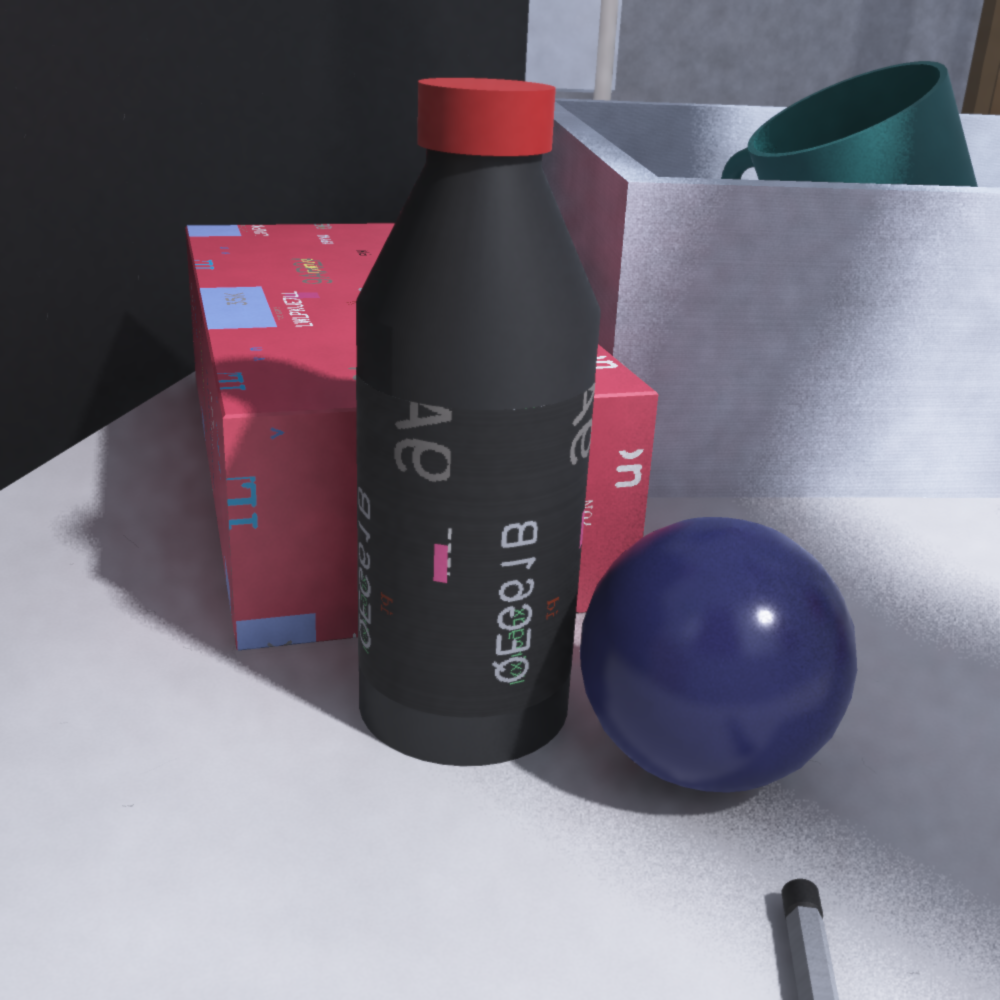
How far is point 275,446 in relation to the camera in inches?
12.24

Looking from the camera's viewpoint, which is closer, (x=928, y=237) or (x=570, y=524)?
(x=570, y=524)

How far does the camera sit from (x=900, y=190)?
407mm

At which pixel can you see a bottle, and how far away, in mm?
(473, 438), 253 mm

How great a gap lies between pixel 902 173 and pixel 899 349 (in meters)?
0.096

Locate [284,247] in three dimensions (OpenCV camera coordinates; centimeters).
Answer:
(-9.2, -10.8, 49.0)

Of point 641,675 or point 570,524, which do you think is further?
point 570,524

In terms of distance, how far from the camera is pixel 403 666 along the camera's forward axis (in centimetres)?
28.2

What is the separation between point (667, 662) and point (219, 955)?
11.1 centimetres

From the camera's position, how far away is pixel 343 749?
0.294 metres

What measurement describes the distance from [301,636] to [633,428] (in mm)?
116

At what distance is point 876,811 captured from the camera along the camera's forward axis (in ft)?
0.922

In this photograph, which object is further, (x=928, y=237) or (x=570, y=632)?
(x=928, y=237)

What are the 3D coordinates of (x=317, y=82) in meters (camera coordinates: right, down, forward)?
(-0.125, -0.285, 0.782)

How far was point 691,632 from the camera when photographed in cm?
25.1

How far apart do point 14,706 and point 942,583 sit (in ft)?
0.971

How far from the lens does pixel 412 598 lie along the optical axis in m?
0.273

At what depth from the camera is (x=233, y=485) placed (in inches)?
12.28
